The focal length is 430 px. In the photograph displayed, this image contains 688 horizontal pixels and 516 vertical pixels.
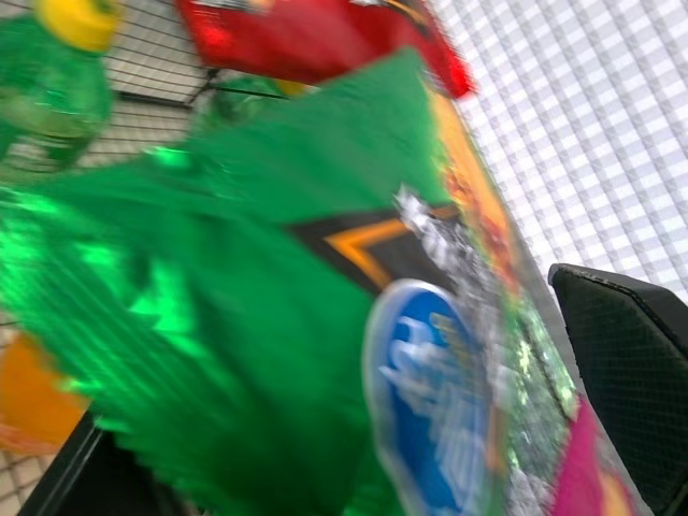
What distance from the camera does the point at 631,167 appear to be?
493 mm

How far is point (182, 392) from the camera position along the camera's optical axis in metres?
0.058

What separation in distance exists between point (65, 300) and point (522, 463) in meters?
0.115

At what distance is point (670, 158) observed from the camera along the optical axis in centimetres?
46.9

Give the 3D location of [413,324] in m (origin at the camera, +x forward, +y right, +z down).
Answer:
(0.087, 0.015, 0.014)

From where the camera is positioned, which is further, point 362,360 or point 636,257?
point 636,257

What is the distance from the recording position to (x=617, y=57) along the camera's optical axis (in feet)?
1.530

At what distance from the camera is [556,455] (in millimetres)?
133

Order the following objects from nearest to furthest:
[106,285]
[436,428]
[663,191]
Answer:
1. [106,285]
2. [436,428]
3. [663,191]

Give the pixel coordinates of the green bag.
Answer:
(257,290)

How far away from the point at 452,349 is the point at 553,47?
21.02 inches

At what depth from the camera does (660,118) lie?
0.462 meters

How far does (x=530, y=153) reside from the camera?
0.546 m

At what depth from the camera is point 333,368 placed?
0.072 meters

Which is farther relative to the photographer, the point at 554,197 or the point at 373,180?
the point at 554,197

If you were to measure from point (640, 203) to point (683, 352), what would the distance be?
54.3cm

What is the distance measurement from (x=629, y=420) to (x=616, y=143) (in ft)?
1.733

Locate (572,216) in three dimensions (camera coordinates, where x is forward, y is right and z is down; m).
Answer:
(0.549, 0.305, -0.053)
